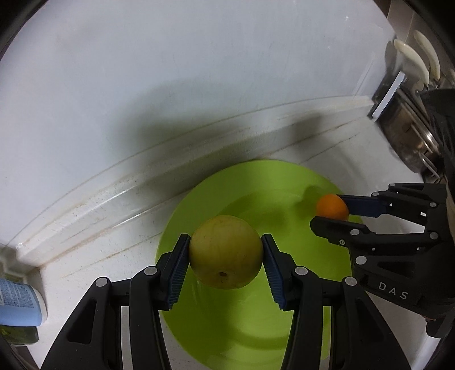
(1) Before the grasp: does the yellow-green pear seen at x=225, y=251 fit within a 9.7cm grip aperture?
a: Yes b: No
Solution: a
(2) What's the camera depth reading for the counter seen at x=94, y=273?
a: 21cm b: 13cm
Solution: b
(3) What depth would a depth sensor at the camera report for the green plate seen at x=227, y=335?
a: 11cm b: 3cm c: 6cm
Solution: a
